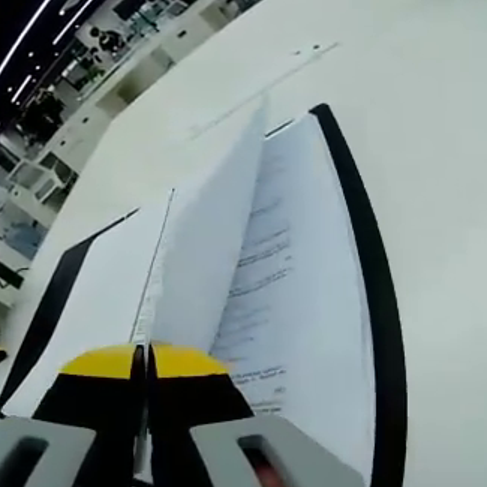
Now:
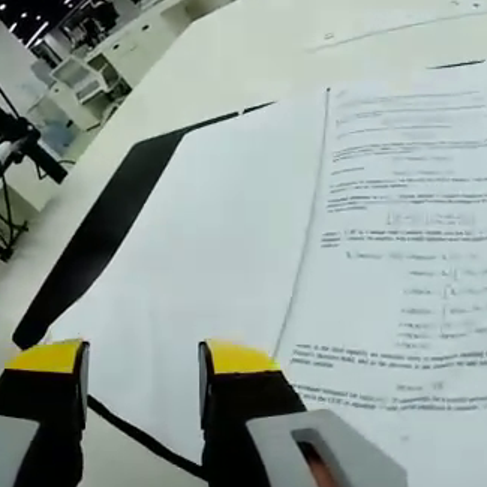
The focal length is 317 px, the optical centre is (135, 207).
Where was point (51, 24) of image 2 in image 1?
[3, 124]
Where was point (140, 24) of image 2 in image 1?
[80, 117]
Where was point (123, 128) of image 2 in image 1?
[59, 235]
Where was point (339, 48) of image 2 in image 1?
[198, 139]
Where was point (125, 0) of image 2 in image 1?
[68, 90]
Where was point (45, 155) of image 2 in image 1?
[4, 267]
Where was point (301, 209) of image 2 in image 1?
[142, 290]
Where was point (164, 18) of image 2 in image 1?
[100, 108]
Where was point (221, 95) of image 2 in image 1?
[118, 200]
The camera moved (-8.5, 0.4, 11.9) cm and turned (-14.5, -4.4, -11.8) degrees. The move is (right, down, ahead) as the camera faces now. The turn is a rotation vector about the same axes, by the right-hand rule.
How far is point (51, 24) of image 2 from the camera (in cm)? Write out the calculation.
In image 1: (3, 124)
Lens distortion: too large to triangulate
Depth by eye ≈ 471.6 cm
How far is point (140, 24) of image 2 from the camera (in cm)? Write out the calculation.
In image 1: (80, 117)
Lens distortion: too large to triangulate
Depth by eye ≈ 239.4 cm
